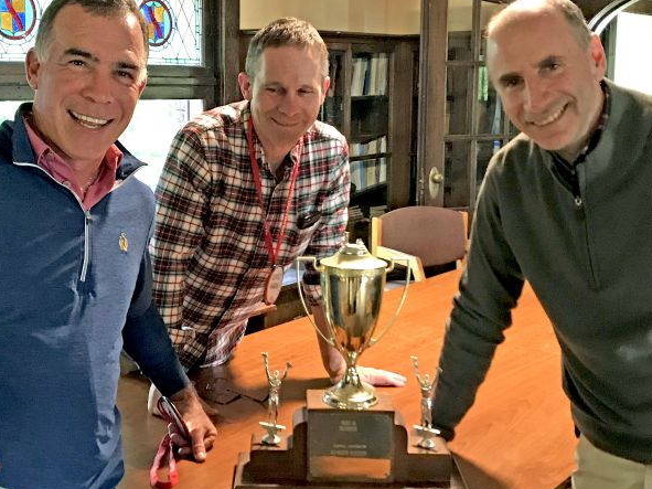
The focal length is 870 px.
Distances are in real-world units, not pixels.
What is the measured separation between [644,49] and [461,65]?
4219mm

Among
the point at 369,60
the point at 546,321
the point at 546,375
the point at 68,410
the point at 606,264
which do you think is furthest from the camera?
the point at 369,60

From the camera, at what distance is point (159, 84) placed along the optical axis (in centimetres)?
415

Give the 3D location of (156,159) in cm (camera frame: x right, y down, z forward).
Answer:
(-86, -43, 436)

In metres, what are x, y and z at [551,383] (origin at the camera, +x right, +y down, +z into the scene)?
(0.53, 0.33, 2.10)

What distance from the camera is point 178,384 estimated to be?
1667 mm

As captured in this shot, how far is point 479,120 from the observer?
185 inches

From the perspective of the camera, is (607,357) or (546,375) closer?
(607,357)

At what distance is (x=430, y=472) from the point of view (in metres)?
1.51

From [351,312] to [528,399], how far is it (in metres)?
0.62

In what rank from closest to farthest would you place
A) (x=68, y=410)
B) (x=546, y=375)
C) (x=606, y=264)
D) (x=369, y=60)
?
(x=68, y=410), (x=606, y=264), (x=546, y=375), (x=369, y=60)

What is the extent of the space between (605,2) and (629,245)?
3556 mm

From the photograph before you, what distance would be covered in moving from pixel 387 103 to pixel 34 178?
4.26m

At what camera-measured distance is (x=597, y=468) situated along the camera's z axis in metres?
1.59

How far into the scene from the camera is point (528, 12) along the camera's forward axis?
1.46 meters

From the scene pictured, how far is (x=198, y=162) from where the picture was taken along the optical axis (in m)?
1.93

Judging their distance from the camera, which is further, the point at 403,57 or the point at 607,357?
the point at 403,57

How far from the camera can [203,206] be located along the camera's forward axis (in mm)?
1959

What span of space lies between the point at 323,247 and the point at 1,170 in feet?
3.53

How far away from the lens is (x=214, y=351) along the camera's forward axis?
2098 mm

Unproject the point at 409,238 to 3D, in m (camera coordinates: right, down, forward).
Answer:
(0.36, -0.02, 3.78)

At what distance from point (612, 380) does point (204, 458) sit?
0.73 m
